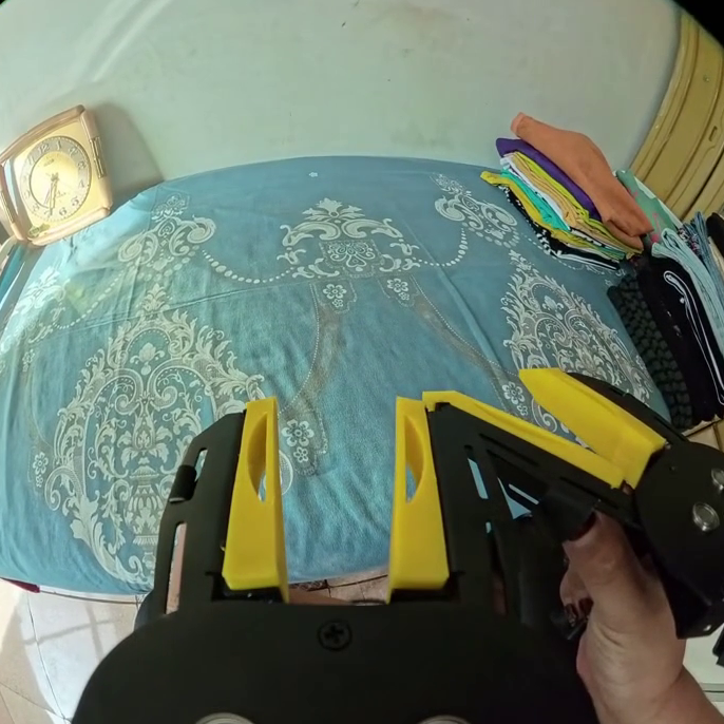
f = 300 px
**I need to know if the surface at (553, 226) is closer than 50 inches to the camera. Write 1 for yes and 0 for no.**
1

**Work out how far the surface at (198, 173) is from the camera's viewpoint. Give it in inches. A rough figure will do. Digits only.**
33

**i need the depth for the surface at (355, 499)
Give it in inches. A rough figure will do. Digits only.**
15

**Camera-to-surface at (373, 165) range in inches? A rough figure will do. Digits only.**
36

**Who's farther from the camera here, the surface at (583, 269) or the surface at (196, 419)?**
surface at (583, 269)

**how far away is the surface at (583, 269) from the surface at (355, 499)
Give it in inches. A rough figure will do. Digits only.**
37

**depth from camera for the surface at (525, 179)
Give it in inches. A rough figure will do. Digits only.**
32

